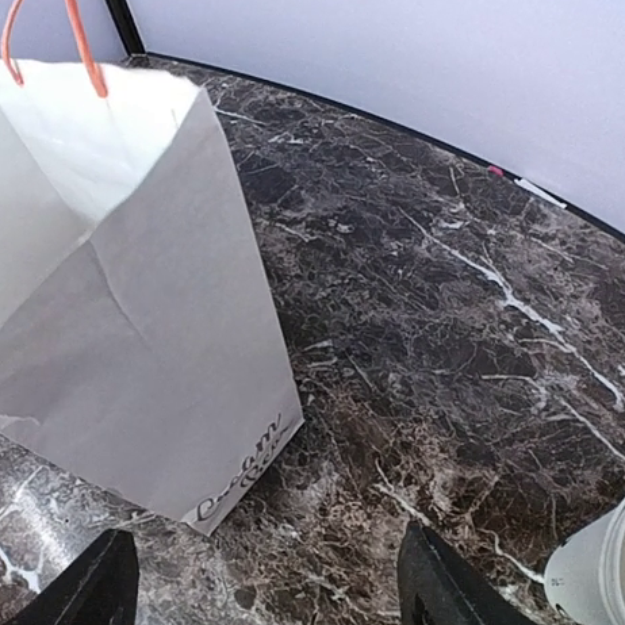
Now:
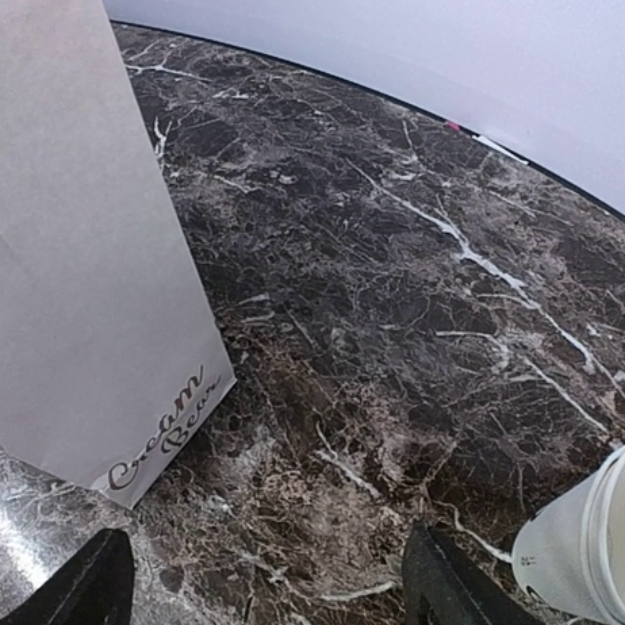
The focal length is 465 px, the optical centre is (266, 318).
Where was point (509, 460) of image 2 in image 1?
[544, 492]
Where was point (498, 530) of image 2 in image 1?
[533, 555]
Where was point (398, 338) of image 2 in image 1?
[448, 382]
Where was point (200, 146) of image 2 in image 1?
[261, 193]
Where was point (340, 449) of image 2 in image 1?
[396, 483]
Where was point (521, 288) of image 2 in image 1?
[559, 333]
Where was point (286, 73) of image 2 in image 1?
[337, 117]
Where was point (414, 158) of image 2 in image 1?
[461, 206]
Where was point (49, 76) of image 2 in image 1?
[186, 208]
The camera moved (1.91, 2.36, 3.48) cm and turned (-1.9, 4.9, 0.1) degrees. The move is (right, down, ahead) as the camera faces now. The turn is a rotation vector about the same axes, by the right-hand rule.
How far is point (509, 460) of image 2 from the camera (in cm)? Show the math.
Match in image 1: (544, 492)
Lens distortion: too large to triangulate
Depth by eye: about 25.9 cm
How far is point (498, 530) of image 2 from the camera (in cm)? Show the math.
Match in image 1: (533, 555)
Lens distortion: too large to triangulate
Depth by eye: about 23.7 cm
